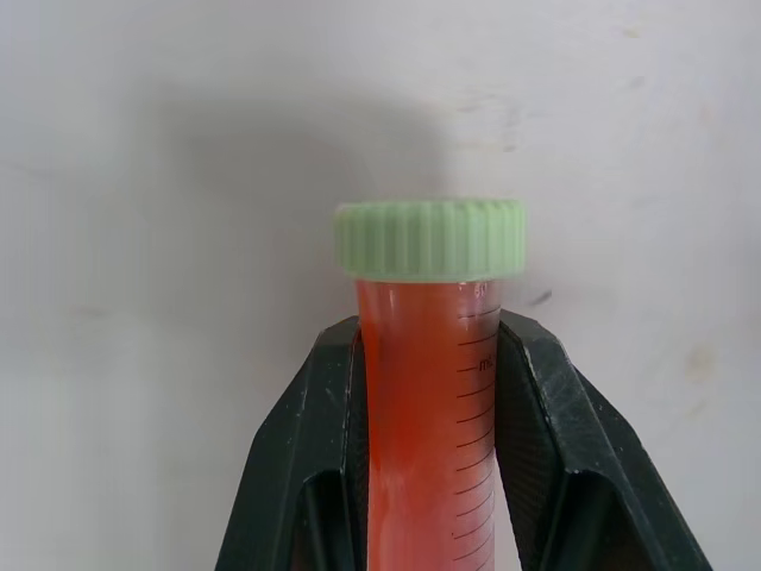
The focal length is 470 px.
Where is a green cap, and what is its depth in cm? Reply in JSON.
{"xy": [429, 240], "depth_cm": 7.4}
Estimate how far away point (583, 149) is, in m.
0.109
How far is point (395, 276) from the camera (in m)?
0.077
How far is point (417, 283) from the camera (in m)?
0.076
